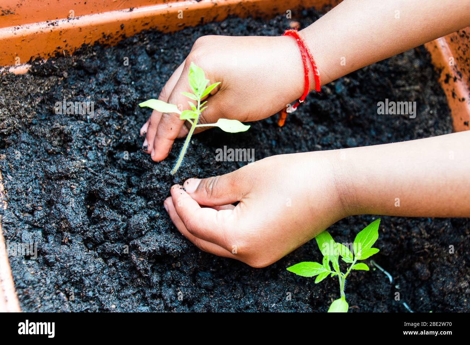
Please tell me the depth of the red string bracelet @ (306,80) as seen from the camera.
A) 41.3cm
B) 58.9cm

A

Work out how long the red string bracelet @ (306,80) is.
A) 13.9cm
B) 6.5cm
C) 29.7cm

B

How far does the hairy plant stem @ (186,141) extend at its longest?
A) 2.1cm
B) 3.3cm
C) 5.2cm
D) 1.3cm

C

